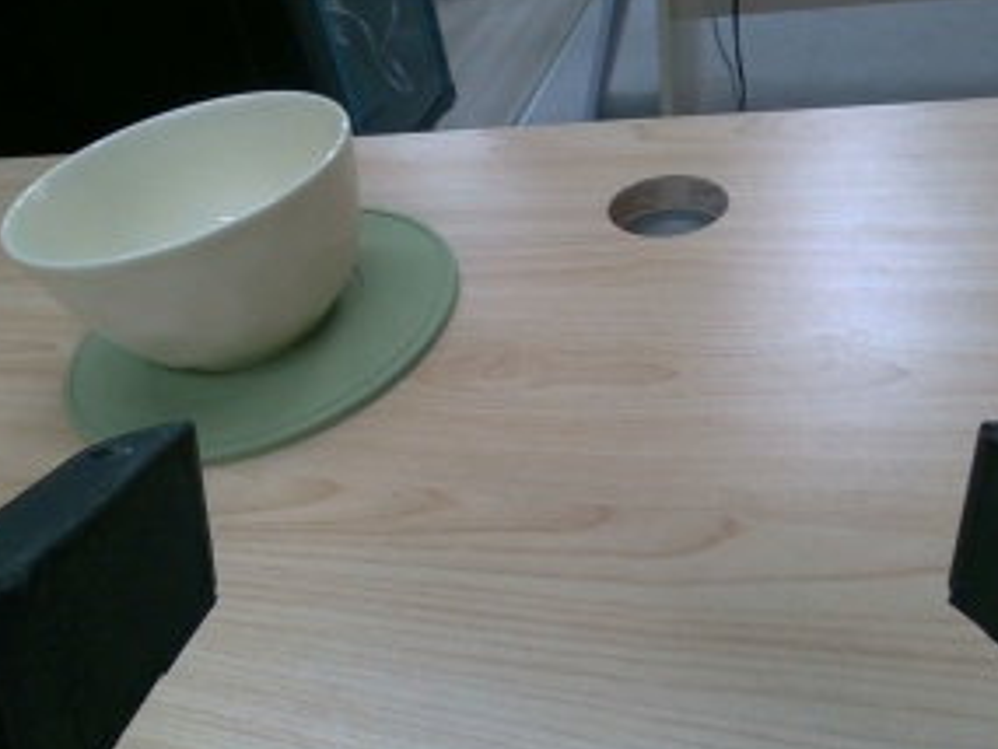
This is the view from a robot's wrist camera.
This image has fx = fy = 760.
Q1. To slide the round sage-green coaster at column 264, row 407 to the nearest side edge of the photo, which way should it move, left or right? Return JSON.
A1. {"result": "left"}

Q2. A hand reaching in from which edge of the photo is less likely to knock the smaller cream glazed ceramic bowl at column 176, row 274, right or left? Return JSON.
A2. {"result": "right"}

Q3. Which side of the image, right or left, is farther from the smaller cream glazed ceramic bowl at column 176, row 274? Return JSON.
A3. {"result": "right"}

